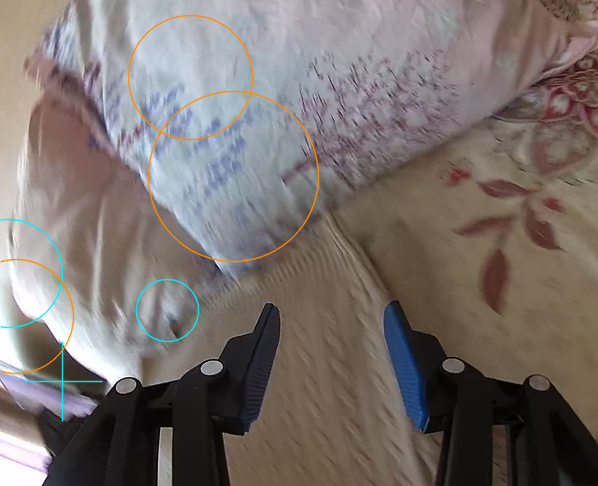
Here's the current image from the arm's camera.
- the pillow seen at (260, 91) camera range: 7.0 inches.
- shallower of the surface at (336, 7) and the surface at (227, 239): The surface at (336, 7).
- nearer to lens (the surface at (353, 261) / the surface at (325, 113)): The surface at (325, 113).
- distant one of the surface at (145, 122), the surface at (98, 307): The surface at (98, 307).
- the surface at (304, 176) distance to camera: 8.4 inches.
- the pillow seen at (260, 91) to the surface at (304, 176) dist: 2.8 inches.
